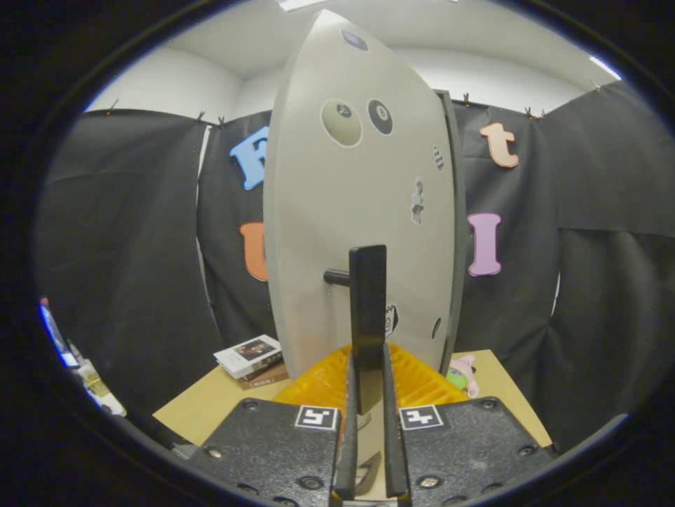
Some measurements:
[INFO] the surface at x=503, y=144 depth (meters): 0.324
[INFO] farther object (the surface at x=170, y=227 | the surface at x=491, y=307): surface at x=170, y=227
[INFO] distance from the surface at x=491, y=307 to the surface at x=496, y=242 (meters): 0.159
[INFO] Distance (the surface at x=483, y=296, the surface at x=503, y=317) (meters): 0.089
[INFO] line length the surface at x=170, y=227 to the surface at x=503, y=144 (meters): 1.067
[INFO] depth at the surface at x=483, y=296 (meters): 0.392
